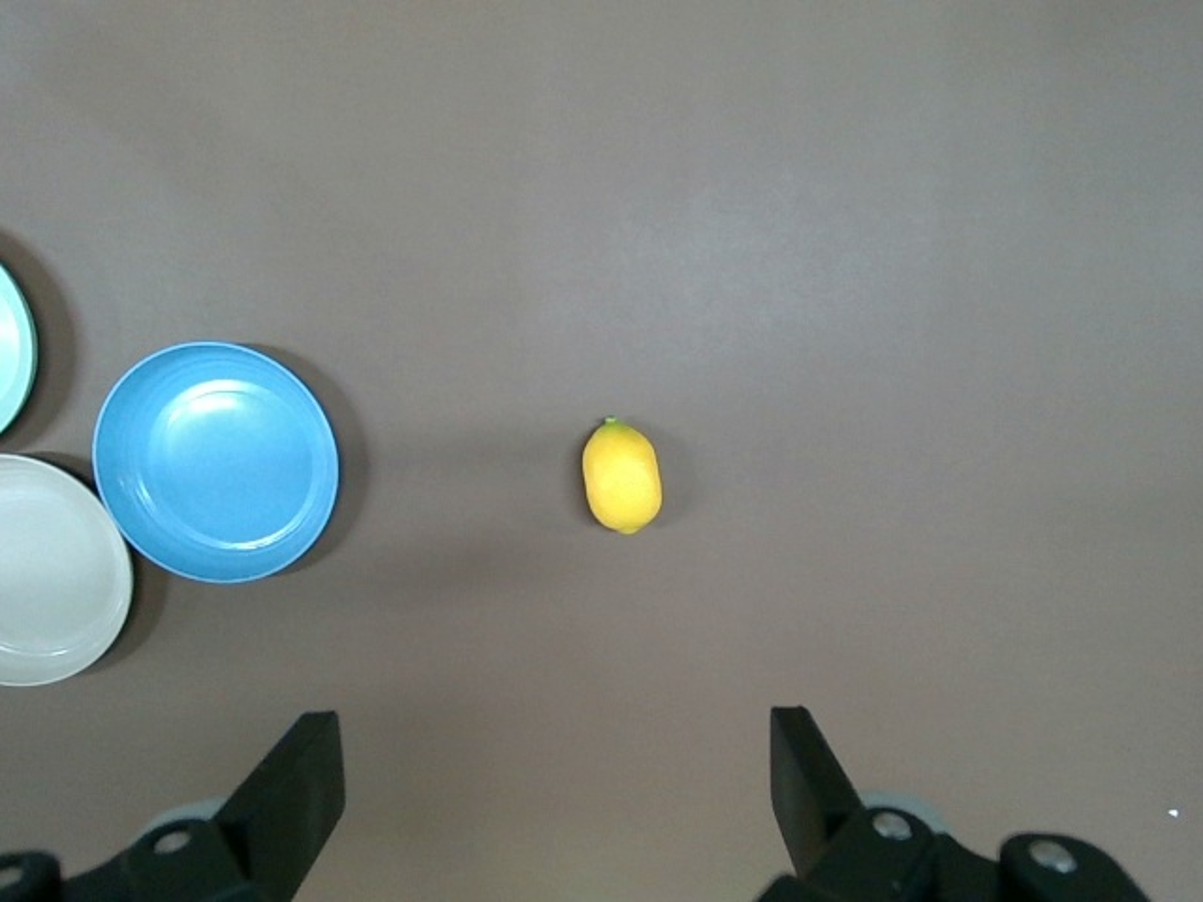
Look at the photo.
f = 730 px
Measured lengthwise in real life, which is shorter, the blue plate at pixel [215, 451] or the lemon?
The lemon.

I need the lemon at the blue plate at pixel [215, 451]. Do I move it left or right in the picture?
Left.

